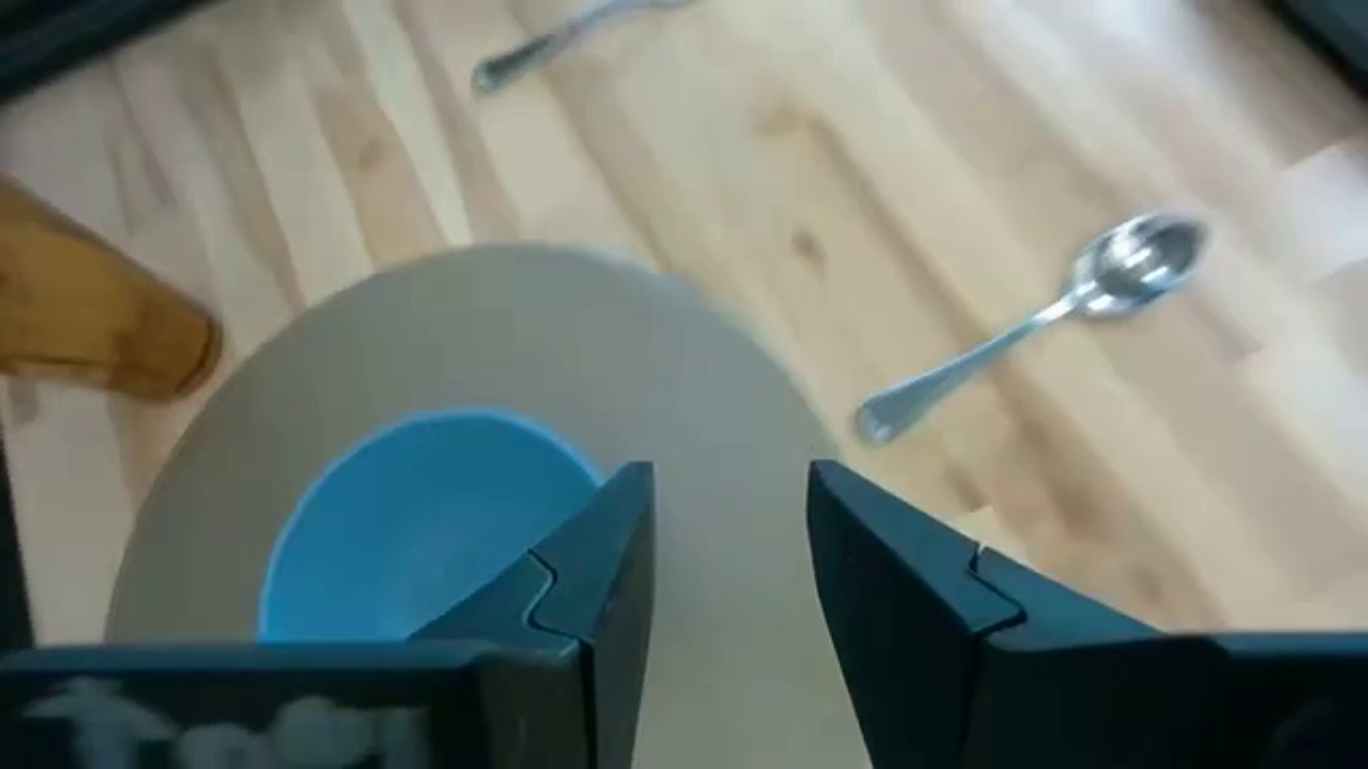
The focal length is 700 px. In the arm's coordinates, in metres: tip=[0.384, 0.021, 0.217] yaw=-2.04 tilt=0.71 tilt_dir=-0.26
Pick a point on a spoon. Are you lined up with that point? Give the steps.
Spoon: pixel (1048, 321)
Spot straight below the gripper: (792, 580)
Gap right in the picture ≈ 0.130 m
Gap up in the picture ≈ 0.120 m
Picture right, in the arm's axes = (cos(yaw), sin(yaw)) = (cos(-2.04), sin(-2.04)) = (-0.452, -0.892)
Picture up, in the arm's axes = (-sin(yaw), cos(yaw)) = (0.892, -0.452)
Move = gap right × picture right + gap up × picture up = 0.130 × (-0.452, -0.892) + 0.120 × (0.892, -0.452) = (0.048, -0.170) m
Target = tip + move = (0.384, 0.021) + (0.048, -0.170) = (0.432, -0.149) m
Distance to move = √(0.048² + (-0.170)²) = 0.177 m
Lined up (within 0.02 m)? 0.177 ≥ 0.02, so no
